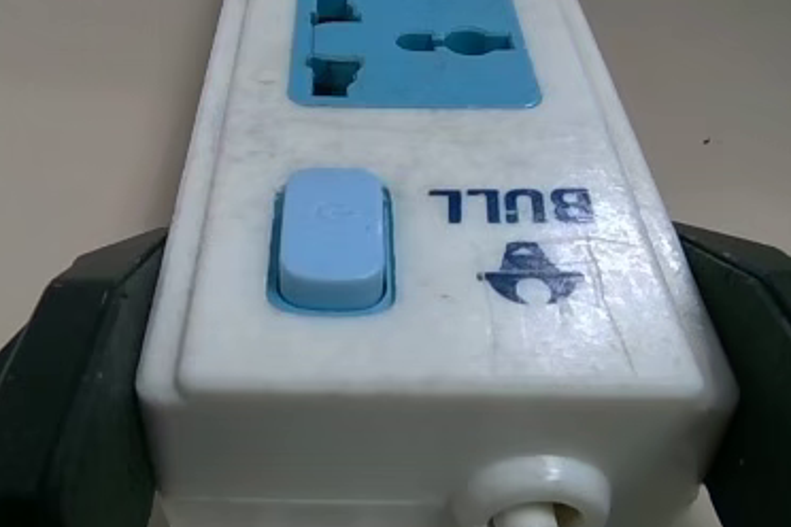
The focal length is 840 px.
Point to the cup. not visible
Give the pixel coordinates of a blue switch. 332,241
